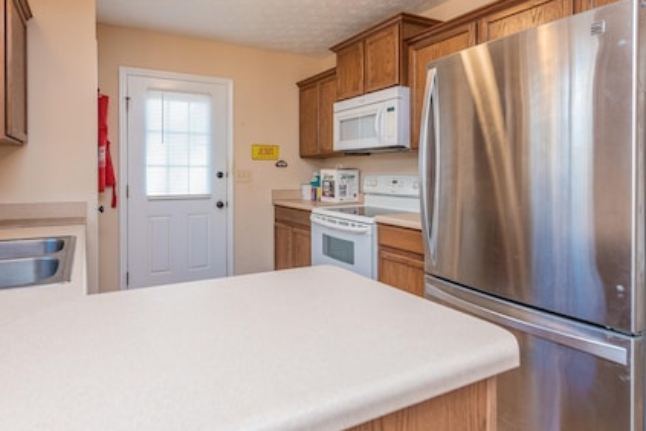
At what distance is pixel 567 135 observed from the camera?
4.83ft

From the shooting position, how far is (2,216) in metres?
2.08

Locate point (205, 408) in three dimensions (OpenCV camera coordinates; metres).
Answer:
(-0.14, 0.22, 0.47)

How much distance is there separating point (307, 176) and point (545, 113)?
2.78 m

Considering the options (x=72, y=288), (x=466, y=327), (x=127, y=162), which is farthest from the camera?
(x=127, y=162)

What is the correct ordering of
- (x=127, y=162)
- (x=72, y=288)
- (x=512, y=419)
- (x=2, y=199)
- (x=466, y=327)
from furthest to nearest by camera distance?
(x=127, y=162) → (x=2, y=199) → (x=512, y=419) → (x=72, y=288) → (x=466, y=327)

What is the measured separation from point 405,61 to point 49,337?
103 inches

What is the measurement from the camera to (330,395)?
52 cm

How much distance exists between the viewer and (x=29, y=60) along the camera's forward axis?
6.79ft

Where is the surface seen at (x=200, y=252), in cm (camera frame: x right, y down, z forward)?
(-112, 33, 349)

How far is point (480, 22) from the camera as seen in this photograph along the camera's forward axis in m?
2.23

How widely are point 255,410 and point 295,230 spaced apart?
3038mm

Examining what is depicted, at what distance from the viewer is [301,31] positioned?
10.5ft

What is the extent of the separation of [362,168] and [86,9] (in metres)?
2.49

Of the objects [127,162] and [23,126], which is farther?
[127,162]

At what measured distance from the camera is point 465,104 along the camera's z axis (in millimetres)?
1781

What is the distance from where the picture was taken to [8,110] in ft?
5.30

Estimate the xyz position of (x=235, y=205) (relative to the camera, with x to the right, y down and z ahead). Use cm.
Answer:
(-84, -10, 363)

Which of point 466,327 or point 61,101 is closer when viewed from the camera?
point 466,327

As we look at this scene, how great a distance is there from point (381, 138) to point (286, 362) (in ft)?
7.88

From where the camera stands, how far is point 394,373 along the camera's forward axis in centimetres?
59

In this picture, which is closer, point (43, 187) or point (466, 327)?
point (466, 327)

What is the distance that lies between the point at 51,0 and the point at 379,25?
83.8 inches
